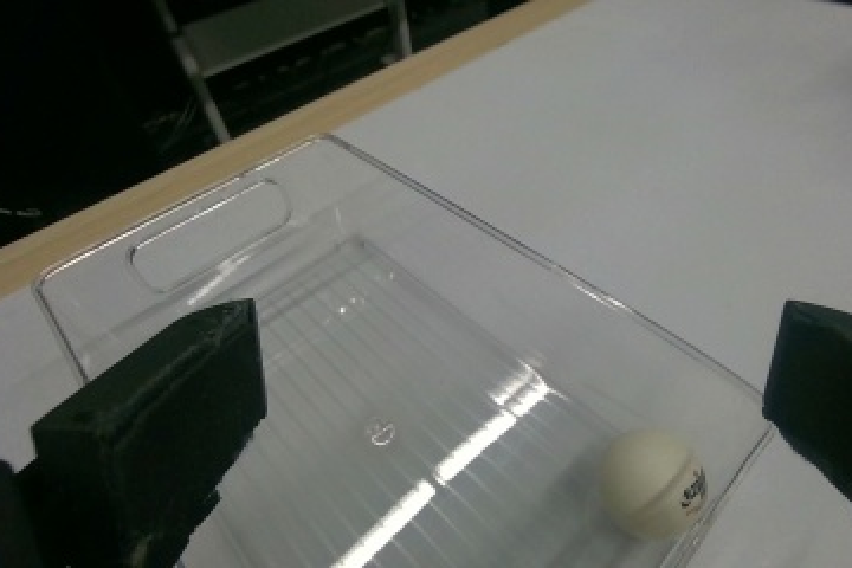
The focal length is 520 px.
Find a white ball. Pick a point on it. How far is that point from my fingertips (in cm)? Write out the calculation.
Where the fingertips would meet: pixel (512, 318), depth ≈ 11.4 cm
White ball: pixel (652, 467), depth ≈ 18.5 cm
Ahead = object depth - fingertip depth = 18.5 - 11.4 = 7.1 cm
Right of the fingertips ≈ 5.7 cm
Down from the fingertips ≈ 5.9 cm
Total distance = sqrt(ahead^2 + right^2 + down^2) = sqrt(7.1^2 + 5.7^2 + 5.9^2) = 10.8 cm
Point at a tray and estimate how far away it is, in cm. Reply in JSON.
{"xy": [462, 370], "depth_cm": 27.1}
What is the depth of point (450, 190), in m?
0.381
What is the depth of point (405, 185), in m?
0.383
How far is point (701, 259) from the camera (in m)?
0.314
